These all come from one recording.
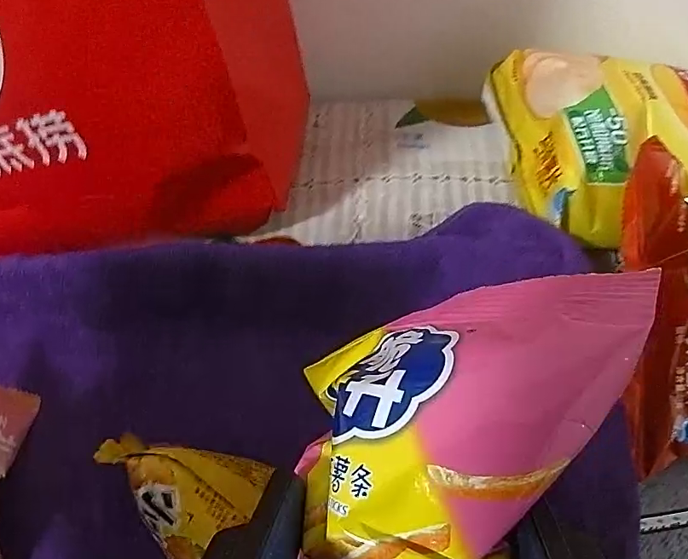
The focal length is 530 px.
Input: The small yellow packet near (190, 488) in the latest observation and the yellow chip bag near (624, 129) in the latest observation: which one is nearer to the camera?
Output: I'd say the small yellow packet.
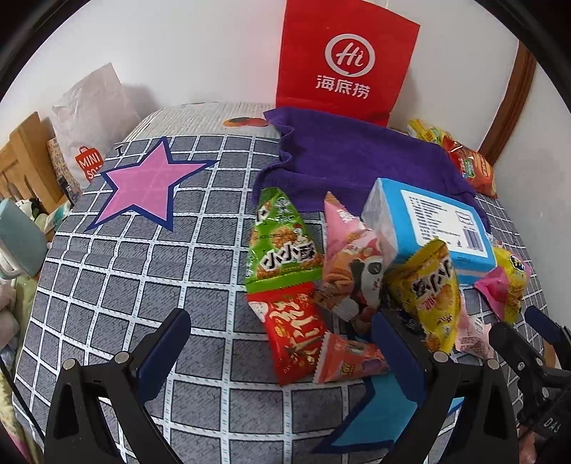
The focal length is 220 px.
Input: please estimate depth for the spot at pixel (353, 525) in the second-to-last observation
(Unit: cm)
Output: 8.9 centimetres or so.
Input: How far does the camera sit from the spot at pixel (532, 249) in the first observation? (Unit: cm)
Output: Estimated at 18.2 centimetres.
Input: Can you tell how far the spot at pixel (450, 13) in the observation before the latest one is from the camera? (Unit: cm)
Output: 26.1 centimetres, roughly.
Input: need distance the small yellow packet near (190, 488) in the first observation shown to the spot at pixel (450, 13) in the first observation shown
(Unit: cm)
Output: About 26.1 centimetres.
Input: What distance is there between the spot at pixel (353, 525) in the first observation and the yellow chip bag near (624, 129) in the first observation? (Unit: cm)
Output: Looks like 19.1 centimetres.
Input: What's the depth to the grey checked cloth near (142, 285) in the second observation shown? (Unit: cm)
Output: It's about 16.4 centimetres away.
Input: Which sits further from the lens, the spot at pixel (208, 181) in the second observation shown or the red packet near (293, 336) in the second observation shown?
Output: I'd go with the spot at pixel (208, 181) in the second observation shown.
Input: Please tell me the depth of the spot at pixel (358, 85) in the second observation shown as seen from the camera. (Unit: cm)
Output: It's about 28.8 centimetres away.
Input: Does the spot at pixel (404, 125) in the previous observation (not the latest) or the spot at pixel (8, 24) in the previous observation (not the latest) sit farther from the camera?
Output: The spot at pixel (404, 125) in the previous observation (not the latest) is deeper.
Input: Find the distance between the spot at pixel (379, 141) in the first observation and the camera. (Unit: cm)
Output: It's about 28.2 centimetres away.
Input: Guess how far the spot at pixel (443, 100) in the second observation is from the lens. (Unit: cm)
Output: Depth: 36.2 centimetres.
